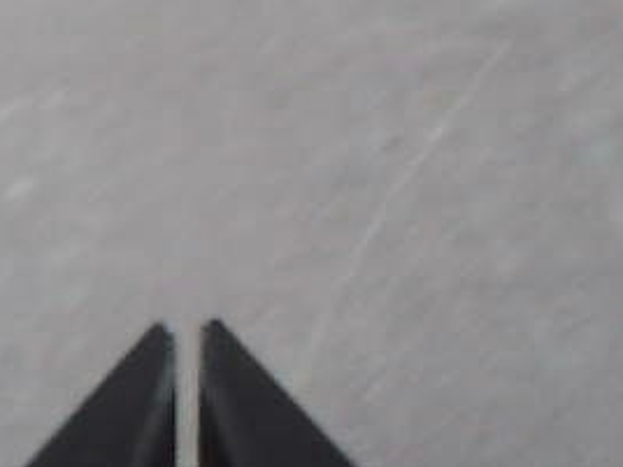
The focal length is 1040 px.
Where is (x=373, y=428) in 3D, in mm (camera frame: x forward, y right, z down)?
(390, 21, 69)

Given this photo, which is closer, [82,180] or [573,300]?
[573,300]

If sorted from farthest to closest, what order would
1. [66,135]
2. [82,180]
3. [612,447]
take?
[66,135], [82,180], [612,447]

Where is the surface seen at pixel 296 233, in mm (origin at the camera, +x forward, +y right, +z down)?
(481, -7, 0)

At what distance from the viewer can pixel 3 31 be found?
0.66 m

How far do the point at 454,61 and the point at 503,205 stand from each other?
14.1cm

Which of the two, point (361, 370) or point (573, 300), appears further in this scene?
point (573, 300)

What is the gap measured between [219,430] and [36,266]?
38.3cm

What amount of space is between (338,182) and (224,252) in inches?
2.94

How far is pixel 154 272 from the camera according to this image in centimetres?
46.0

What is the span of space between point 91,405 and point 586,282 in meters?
0.38

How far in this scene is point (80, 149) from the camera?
1.777ft

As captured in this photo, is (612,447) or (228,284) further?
(228,284)

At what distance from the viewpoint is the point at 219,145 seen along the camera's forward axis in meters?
0.54

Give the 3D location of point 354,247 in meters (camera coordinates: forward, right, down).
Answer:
(0.472, 0.019, 0.006)

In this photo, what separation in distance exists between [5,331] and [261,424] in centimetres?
35.4

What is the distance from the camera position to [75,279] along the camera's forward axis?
457 millimetres

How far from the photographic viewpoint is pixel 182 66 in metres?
0.61

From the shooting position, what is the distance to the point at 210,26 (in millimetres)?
657

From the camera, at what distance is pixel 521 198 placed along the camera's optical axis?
499 mm

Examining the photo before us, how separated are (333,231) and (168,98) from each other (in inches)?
6.07

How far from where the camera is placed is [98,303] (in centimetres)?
44.5

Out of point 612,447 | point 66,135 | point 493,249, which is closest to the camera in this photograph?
point 612,447
